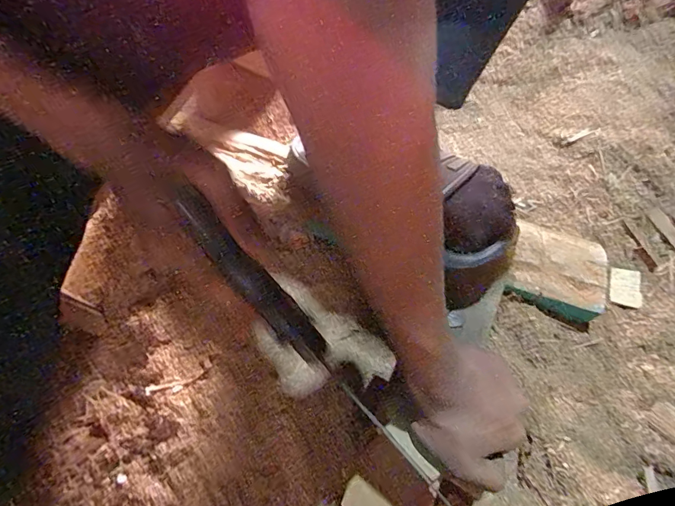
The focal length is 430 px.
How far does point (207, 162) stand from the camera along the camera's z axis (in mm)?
489

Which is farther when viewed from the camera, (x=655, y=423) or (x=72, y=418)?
(x=72, y=418)

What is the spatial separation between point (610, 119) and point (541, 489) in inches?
17.66

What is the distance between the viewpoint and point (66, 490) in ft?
1.39

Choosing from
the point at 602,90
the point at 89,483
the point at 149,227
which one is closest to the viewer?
the point at 89,483

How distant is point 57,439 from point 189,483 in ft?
0.44

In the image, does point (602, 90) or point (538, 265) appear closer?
point (538, 265)

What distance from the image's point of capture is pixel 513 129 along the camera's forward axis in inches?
21.77

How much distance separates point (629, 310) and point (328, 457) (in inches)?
13.71

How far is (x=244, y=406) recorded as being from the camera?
1.480ft

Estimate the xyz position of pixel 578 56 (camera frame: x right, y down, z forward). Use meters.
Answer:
(0.337, -0.274, 0.570)

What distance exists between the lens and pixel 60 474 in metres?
0.43

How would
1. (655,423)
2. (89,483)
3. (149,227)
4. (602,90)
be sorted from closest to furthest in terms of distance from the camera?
1. (655,423)
2. (89,483)
3. (149,227)
4. (602,90)

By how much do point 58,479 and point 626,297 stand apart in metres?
0.59

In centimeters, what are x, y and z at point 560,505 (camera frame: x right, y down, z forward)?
(20.0, 22.5, 36.0)

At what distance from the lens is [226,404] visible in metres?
0.45

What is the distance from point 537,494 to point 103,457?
414 mm

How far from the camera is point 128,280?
0.49 meters

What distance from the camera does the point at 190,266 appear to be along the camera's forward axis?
0.49 metres

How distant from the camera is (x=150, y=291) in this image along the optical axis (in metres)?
0.48

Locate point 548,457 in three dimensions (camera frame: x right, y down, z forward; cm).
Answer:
(19.5, 18.9, 37.4)

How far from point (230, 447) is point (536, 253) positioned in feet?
1.21
